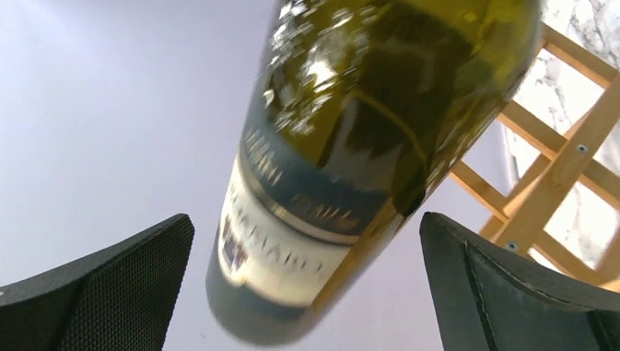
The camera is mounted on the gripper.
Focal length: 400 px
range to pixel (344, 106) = 10.2 centimeters
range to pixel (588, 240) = 48.2 centimeters
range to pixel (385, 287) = 61.8 centimeters
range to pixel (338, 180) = 11.5 centimeters
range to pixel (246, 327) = 19.4 centimeters
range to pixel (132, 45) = 74.7 centimeters
